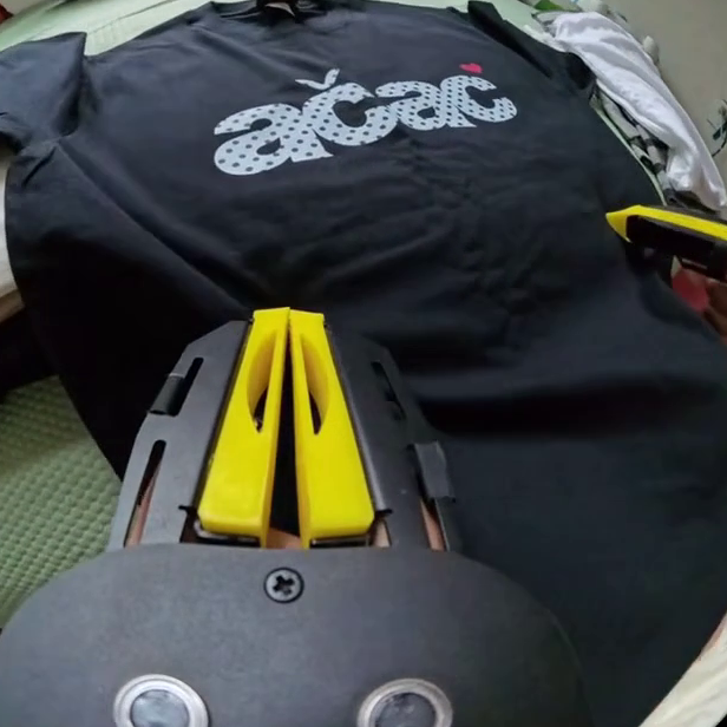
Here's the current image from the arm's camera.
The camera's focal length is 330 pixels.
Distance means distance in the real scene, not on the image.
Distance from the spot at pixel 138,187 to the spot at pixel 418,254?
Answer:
Somewhere around 0.194 m.
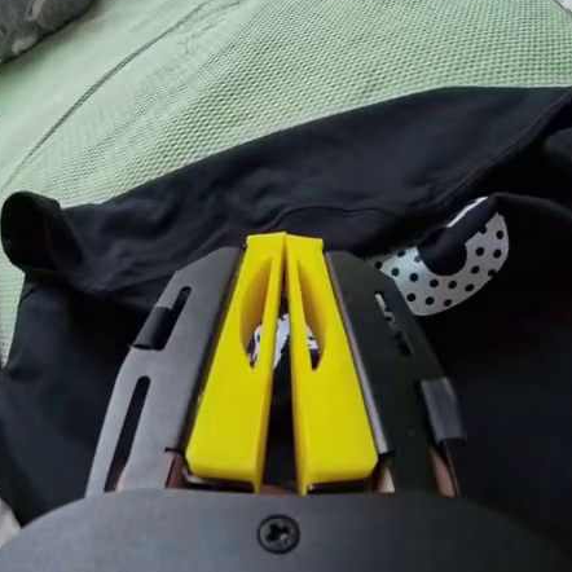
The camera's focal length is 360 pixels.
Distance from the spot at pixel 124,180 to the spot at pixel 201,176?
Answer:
Somewhere around 0.103 m.
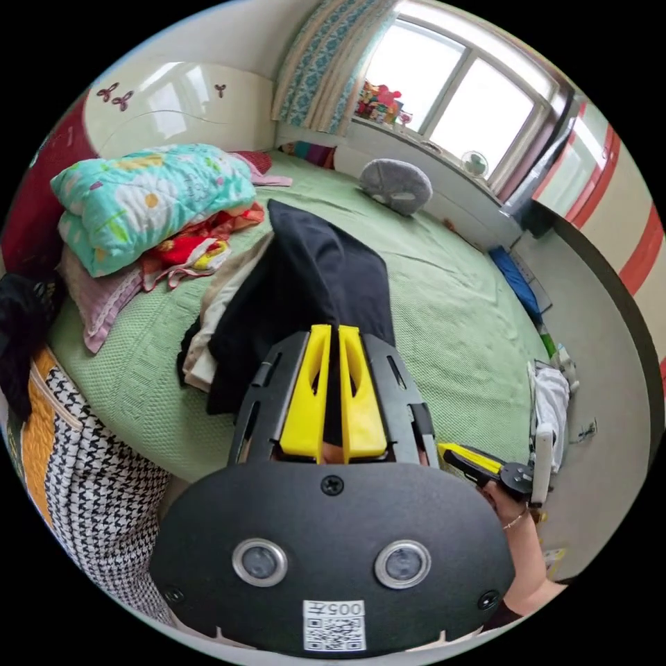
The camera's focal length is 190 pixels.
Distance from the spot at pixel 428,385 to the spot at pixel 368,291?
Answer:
Somewhere around 0.241 m.
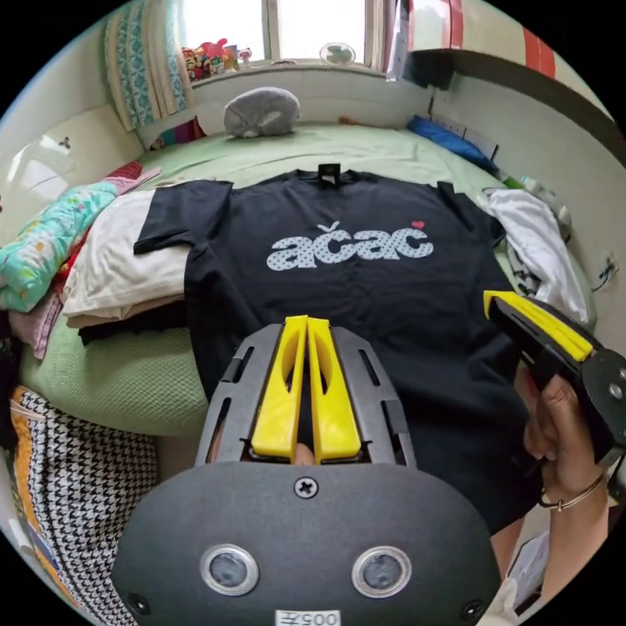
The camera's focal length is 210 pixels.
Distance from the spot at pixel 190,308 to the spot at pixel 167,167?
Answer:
Somewhere around 1.084 m.
